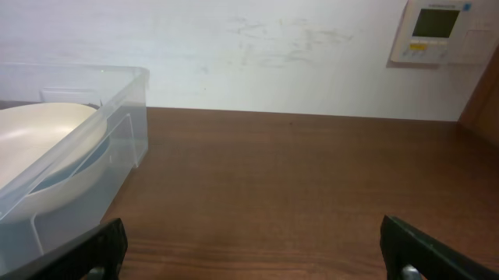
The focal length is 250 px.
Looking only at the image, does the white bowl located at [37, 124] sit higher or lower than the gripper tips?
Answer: The white bowl located at [37, 124] is higher in the image.
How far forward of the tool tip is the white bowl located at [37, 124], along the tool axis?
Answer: It's 282 millimetres.
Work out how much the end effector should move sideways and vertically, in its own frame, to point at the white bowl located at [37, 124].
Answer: It's 323 millimetres to the left and 67 millimetres down.
